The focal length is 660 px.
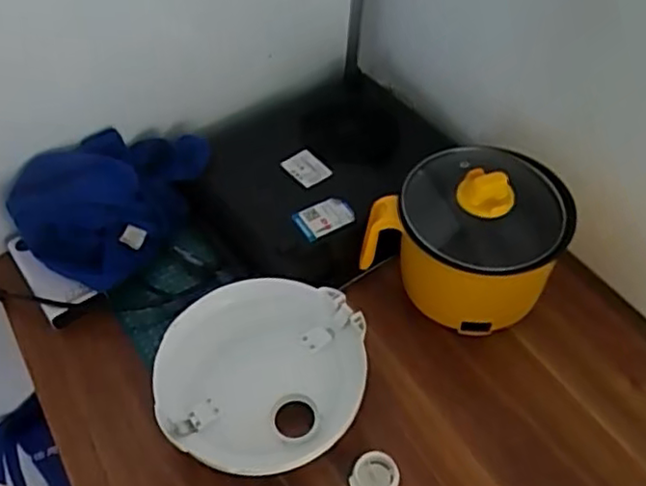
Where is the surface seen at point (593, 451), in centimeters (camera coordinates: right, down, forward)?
(26.2, 20.2, 64.1)

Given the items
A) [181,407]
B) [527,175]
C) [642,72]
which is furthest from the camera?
[642,72]

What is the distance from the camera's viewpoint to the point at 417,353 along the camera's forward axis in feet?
2.311

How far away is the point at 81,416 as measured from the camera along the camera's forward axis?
2.187 ft

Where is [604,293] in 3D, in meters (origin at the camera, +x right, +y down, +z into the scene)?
(0.321, 0.058, 0.760)

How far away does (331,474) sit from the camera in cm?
60.7

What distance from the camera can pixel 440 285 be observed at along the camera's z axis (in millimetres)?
690

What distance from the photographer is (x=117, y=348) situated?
691 mm

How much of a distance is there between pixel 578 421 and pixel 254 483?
0.326 metres

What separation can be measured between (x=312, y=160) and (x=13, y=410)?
0.678 meters

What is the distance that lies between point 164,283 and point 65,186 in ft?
0.537

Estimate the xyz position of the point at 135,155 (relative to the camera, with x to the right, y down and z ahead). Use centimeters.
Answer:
(-24.4, -11.3, 85.2)

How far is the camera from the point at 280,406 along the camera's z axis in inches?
25.34

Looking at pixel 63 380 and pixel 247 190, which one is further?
pixel 247 190

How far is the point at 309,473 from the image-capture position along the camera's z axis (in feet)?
1.972

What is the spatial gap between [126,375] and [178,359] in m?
0.054

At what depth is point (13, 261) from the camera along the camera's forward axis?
815 mm

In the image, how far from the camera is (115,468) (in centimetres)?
64.5

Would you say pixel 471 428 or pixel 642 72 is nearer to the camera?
pixel 471 428

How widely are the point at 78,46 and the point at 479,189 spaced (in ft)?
1.471

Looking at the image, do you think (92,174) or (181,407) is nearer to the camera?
(181,407)

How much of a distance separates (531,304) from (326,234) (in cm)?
23.5

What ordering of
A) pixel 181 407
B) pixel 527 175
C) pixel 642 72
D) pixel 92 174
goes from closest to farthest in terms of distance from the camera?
pixel 181 407 < pixel 527 175 < pixel 92 174 < pixel 642 72
